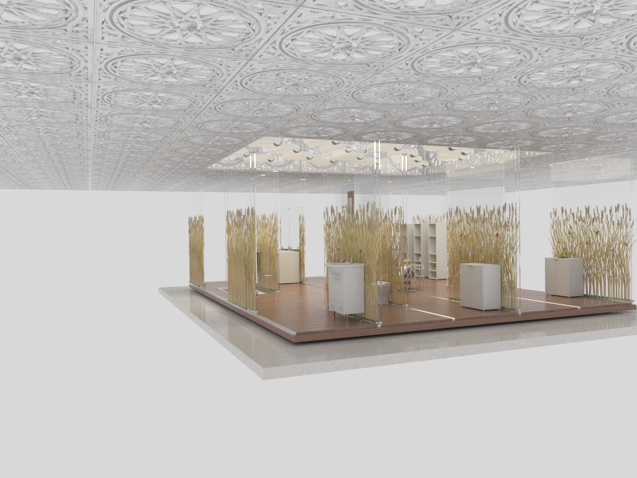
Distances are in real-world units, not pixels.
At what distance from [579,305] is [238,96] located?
22.1 ft

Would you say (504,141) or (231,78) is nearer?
(231,78)

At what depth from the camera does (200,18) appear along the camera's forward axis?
150 inches

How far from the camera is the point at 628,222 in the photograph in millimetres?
9572

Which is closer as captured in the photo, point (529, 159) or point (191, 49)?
point (191, 49)

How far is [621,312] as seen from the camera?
9.51 meters

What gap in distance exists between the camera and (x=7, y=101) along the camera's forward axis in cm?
611

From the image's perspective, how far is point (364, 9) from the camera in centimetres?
368

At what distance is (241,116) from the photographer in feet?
23.2

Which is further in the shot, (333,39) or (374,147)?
(374,147)

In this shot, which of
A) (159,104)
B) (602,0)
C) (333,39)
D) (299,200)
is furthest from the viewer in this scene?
(299,200)

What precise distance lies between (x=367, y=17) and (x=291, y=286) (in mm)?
9678

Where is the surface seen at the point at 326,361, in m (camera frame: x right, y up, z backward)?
(0.09, -1.39, -6.28)

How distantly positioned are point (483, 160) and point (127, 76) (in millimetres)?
6138

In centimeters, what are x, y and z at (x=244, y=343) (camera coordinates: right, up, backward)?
(-98, -139, -731)

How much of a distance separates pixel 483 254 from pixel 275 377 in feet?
15.7

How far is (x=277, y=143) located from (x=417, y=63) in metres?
5.93

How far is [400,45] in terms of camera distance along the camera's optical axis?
4418 millimetres

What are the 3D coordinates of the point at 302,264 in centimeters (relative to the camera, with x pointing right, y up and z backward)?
(-39, -64, -1371)

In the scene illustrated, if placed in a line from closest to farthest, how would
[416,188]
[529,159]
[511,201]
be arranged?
1. [511,201]
2. [529,159]
3. [416,188]

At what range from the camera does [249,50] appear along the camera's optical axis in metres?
4.51

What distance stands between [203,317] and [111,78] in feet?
17.3

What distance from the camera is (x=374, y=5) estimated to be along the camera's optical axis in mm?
3626
